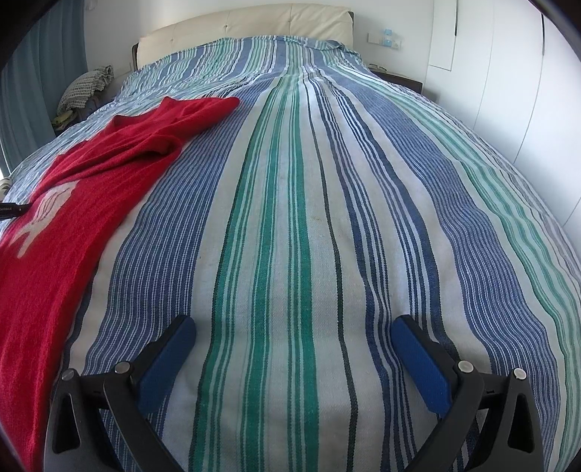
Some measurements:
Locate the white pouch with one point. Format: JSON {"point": null}
